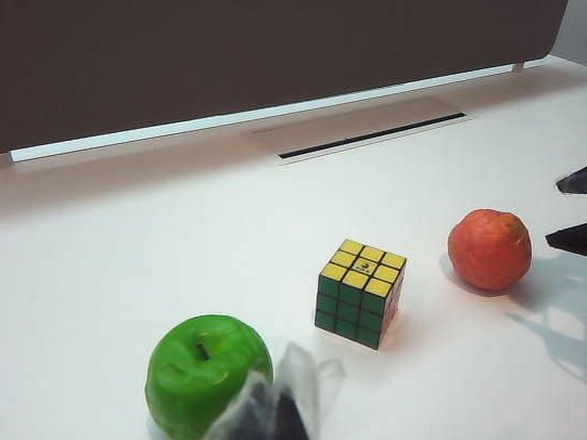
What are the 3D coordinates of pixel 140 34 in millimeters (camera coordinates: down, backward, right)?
(-230, -616, -188)

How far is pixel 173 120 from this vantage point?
27.57 inches

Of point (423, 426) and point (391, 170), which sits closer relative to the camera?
point (423, 426)

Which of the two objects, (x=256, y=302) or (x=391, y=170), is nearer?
(x=256, y=302)

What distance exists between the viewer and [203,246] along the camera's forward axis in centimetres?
50.9

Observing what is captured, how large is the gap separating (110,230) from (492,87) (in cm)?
79.0

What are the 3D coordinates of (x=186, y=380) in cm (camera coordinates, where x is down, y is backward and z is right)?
(9.3, -29.3, -6.2)

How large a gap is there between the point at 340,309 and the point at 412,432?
0.340 feet

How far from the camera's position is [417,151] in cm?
71.5

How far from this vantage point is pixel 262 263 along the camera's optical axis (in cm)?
48.9

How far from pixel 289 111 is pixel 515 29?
0.531 meters

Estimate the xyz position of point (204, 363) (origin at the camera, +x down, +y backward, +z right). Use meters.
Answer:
(0.086, -0.302, -0.053)

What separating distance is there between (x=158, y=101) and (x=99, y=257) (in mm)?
270

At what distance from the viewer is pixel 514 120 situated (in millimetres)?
827

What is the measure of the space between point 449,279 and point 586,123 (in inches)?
21.73

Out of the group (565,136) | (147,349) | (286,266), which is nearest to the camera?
(147,349)

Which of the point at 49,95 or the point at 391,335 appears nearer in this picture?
the point at 391,335

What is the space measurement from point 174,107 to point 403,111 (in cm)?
38.6

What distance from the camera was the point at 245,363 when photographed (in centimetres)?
30.4

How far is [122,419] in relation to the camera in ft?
1.140

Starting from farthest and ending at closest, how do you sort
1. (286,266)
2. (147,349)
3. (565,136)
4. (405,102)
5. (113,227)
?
(405,102) → (565,136) → (113,227) → (286,266) → (147,349)

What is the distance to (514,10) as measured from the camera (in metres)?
0.949

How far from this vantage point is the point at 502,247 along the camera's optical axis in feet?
1.406
